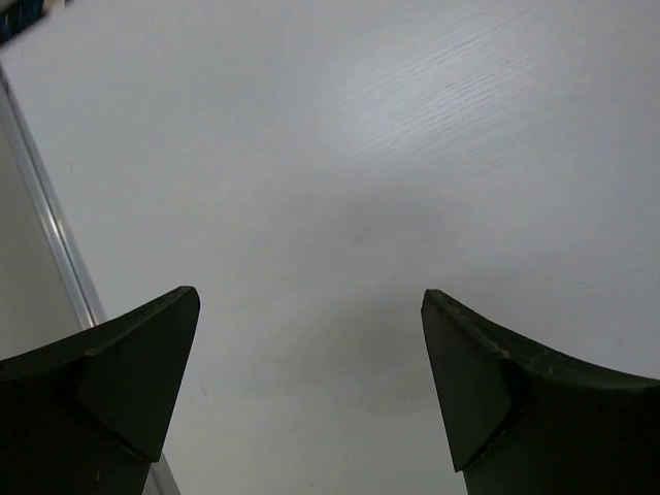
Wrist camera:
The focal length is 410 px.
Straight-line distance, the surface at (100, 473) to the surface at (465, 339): nine centimetres.
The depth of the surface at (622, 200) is thirty centimetres.
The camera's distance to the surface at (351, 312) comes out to thirty-six centimetres.
